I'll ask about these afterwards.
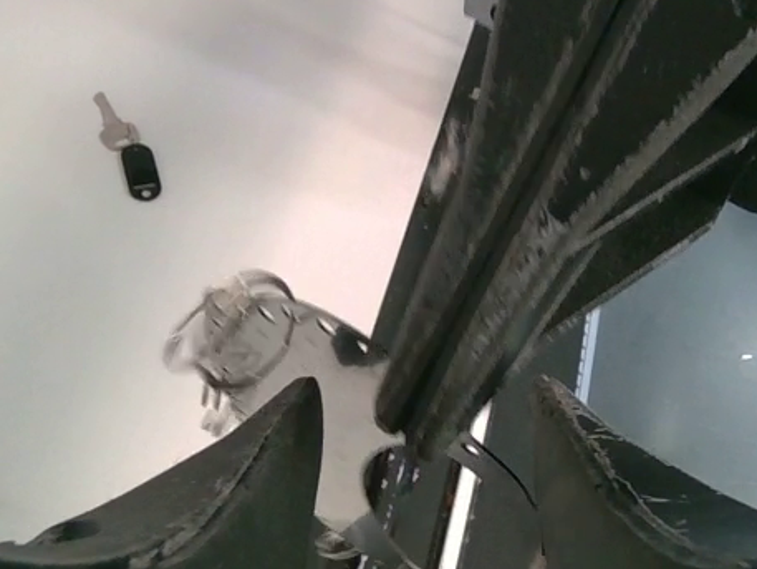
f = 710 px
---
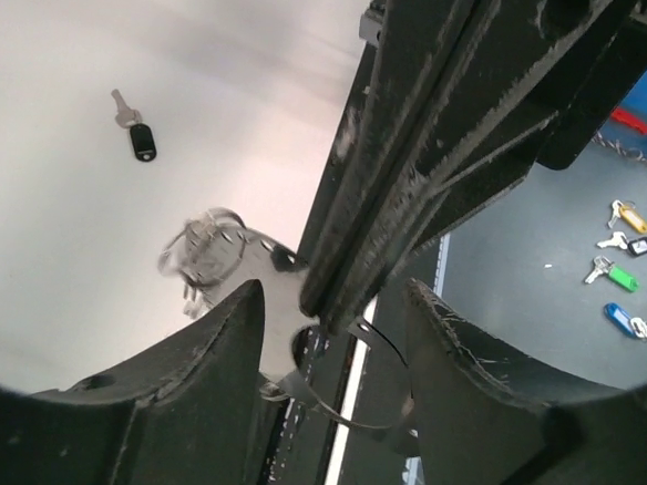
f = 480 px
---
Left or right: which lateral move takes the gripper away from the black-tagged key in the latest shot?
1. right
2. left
1. right
